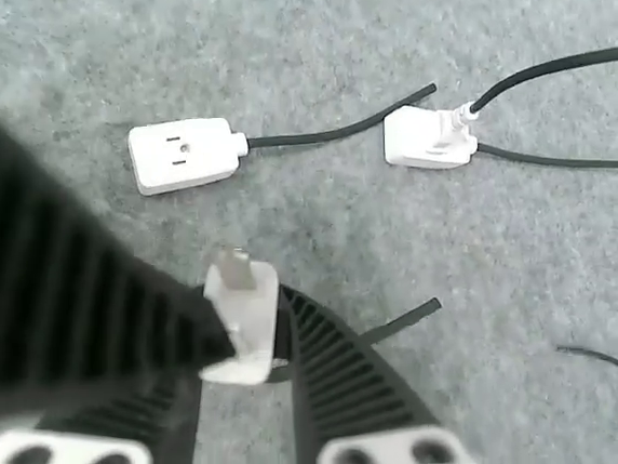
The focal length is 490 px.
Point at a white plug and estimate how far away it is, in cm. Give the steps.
Position in the image: (189, 153)
Endpoints: (133, 162), (246, 143)
Apparent size = sqrt((246 - 133)^2 + (162 - 143)^2) = 115 px
Physical size ≈ 5.6 cm
Depth = focal length * physical size / apparent size = 490 * 5.6 / 115 = 23.9 cm
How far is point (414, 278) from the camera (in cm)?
27.9
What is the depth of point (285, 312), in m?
0.114
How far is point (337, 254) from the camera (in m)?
0.267
